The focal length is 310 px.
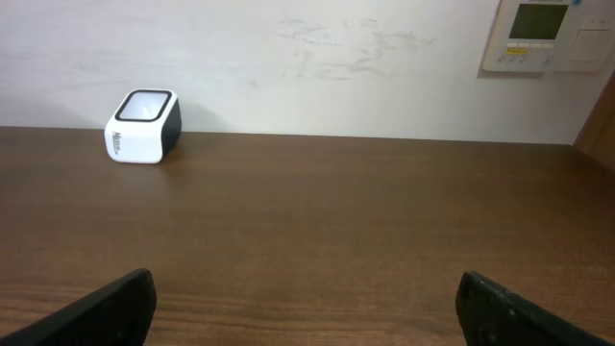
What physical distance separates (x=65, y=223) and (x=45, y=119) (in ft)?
1.212

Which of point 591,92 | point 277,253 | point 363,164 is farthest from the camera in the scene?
point 591,92

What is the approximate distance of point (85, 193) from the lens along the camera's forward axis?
0.422 m

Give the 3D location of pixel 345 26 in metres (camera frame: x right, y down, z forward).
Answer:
(0.070, -0.250, 0.534)

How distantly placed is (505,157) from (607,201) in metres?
0.158

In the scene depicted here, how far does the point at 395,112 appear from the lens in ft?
2.002

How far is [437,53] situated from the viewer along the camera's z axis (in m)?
0.557

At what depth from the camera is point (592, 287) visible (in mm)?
314

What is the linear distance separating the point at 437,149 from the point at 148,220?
508mm

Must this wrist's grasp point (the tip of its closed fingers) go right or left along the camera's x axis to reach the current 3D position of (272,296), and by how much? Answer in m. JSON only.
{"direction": "left", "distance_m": 0.030}

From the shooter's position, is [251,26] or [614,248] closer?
[614,248]

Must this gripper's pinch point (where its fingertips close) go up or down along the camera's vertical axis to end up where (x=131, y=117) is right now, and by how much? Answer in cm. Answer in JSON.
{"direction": "up", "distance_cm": 12.1}

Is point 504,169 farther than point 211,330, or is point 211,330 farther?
point 504,169

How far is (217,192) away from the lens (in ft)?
1.437

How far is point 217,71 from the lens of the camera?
56.8cm

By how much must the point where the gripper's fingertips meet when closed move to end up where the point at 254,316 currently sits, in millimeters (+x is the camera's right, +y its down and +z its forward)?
(-44, 91, 175)

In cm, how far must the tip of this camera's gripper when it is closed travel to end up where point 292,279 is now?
22.5

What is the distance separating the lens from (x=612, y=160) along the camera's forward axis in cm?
56.8

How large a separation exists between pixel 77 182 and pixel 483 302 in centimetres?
52.3

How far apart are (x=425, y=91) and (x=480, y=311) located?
572 millimetres

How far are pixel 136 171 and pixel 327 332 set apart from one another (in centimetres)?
37.9

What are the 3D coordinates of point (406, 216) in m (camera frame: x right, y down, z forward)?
(0.133, 0.058, 0.406)

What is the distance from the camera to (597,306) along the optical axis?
294mm

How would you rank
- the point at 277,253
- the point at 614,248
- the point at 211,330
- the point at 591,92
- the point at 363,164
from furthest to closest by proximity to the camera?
the point at 591,92, the point at 363,164, the point at 614,248, the point at 277,253, the point at 211,330

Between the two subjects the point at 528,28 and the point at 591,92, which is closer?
the point at 528,28

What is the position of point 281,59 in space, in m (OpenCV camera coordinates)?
(-0.042, -0.202, 0.558)

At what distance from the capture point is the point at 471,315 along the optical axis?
0.287 ft
